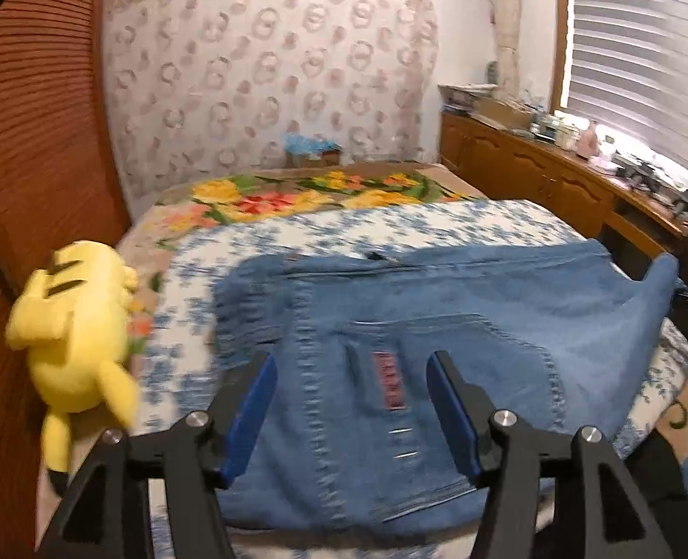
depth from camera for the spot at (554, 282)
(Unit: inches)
12.5 inches
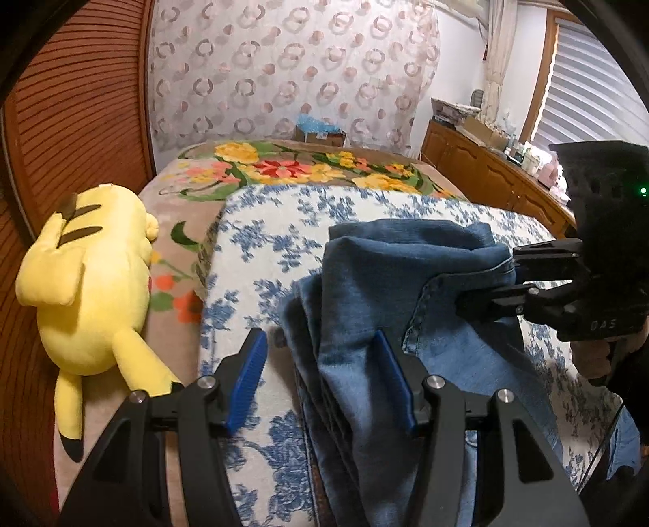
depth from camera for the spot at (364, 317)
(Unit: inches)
4.6 inches
